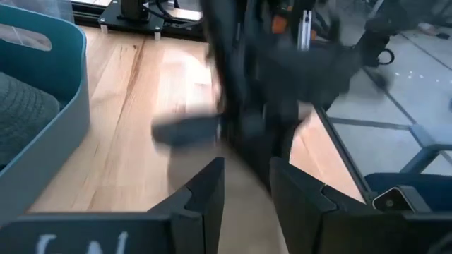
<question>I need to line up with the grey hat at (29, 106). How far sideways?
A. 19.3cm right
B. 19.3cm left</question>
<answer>B</answer>
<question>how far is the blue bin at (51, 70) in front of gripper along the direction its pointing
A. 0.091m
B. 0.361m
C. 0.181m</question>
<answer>C</answer>
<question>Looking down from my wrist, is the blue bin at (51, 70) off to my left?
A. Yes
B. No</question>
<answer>A</answer>
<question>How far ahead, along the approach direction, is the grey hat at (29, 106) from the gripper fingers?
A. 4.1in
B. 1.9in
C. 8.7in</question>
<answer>A</answer>
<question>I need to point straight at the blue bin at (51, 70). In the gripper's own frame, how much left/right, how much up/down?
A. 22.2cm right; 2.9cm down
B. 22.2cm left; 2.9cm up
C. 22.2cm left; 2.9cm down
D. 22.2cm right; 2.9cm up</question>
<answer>B</answer>
